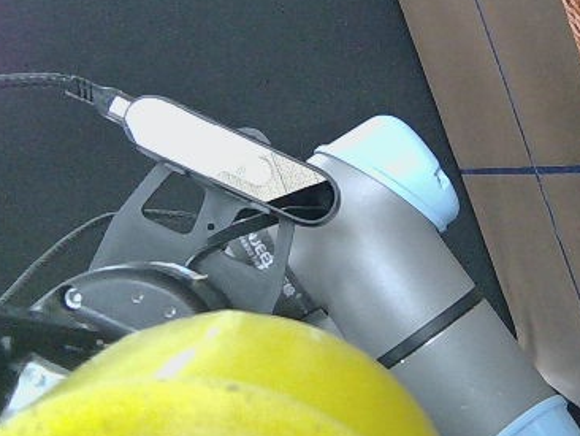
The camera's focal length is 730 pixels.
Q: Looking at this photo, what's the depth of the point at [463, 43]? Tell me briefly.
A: Relative to the camera, the point at [463, 43] sits at a depth of 1043 millimeters.
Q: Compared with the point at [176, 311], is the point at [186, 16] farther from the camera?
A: Yes
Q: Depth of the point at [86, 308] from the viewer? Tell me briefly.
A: Looking through the camera, the point at [86, 308] is about 305 millimeters away.
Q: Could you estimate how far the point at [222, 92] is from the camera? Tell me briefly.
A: From the lens, the point at [222, 92] is about 1356 millimeters away.
